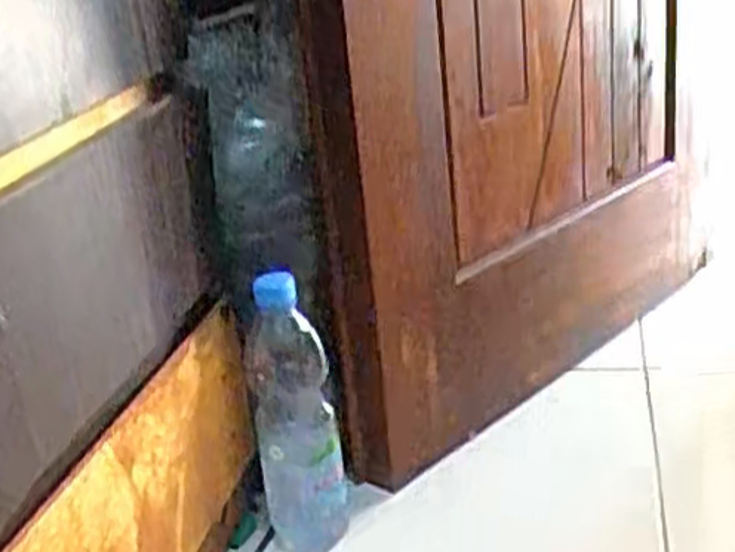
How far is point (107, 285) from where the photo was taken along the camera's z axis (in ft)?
2.048

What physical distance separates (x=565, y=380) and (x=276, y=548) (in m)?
0.377

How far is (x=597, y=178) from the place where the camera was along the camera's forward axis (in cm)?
108.1

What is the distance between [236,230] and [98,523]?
0.825 feet

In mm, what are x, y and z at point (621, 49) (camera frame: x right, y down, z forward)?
(270, -240, 1078)

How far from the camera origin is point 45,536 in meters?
0.561

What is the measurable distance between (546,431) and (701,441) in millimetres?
169

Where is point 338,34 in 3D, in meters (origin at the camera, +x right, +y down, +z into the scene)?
(-0.020, -0.166, 0.696)

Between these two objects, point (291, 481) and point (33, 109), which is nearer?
point (33, 109)

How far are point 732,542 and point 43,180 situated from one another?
37.10 inches

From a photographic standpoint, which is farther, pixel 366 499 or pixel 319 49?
pixel 366 499

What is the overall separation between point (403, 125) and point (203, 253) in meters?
0.247

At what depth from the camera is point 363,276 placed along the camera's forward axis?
33.05 inches

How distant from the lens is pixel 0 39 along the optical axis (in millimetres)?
503

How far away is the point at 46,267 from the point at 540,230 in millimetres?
552

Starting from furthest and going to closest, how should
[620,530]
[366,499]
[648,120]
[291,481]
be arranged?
1. [648,120]
2. [620,530]
3. [366,499]
4. [291,481]

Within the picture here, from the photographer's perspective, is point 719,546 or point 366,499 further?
point 719,546

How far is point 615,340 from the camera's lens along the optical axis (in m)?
1.222

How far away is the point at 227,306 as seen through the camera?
0.783 metres

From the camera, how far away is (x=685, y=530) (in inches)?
47.20

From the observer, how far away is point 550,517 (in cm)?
124.1

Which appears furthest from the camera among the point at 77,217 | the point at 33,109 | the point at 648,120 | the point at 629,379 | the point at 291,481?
the point at 648,120

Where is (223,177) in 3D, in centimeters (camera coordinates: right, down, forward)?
(-11.4, -7.7, 79.1)
